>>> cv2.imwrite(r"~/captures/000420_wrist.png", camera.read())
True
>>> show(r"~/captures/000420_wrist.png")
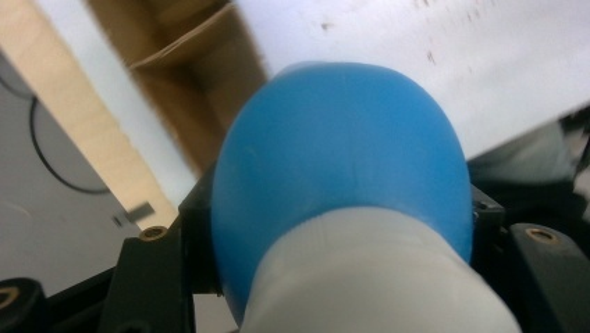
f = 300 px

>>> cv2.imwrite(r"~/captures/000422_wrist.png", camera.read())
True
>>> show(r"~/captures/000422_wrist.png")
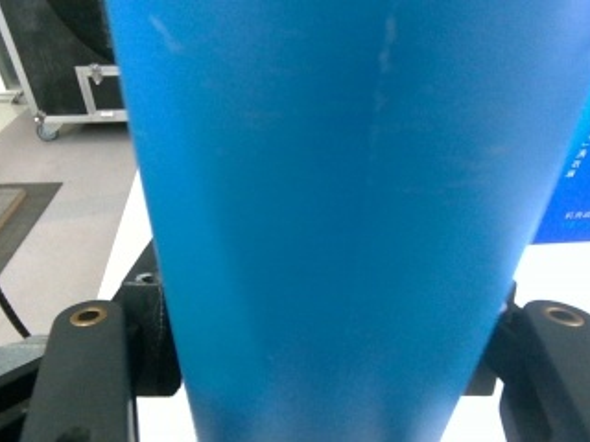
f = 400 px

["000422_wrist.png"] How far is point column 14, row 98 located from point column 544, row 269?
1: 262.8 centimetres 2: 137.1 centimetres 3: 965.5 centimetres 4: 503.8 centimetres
1
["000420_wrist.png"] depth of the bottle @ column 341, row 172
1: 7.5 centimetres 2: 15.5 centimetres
1
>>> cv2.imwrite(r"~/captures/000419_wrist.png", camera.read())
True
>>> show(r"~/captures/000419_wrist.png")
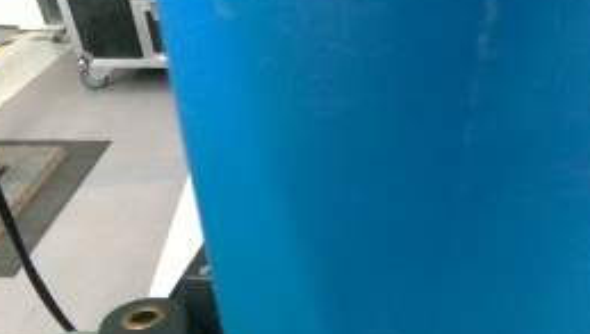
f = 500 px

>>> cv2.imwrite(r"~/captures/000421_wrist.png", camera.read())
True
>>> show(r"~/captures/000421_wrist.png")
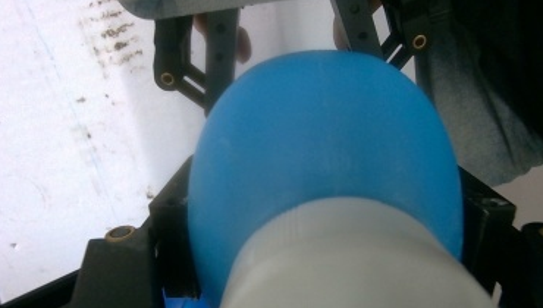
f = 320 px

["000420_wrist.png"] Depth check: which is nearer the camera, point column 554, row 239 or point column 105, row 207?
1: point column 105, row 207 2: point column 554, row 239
2
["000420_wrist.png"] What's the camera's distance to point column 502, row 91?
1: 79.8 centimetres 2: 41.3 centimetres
2
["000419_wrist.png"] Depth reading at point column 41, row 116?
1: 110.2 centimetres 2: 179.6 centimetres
2
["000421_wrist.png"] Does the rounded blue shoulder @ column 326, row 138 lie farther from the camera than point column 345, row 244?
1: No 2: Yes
2
